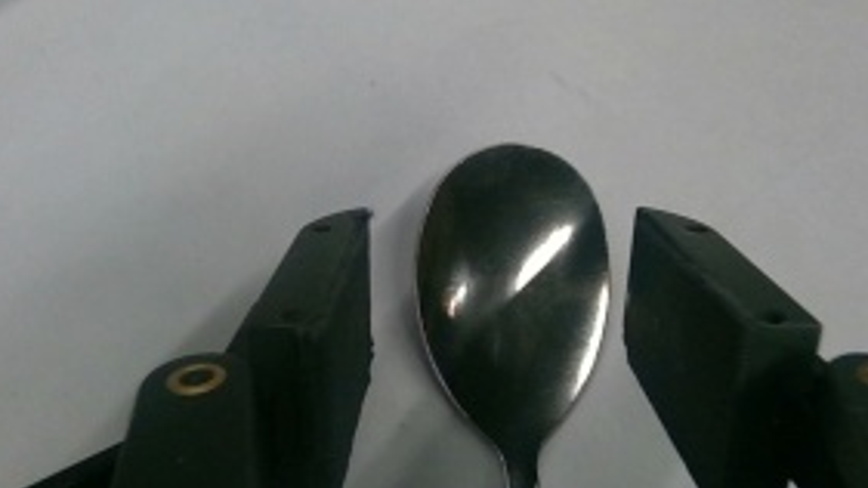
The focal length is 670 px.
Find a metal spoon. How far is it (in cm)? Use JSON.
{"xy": [511, 264], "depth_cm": 10.3}
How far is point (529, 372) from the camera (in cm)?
9.8
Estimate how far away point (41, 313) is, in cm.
11.3
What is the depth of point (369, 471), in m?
0.109
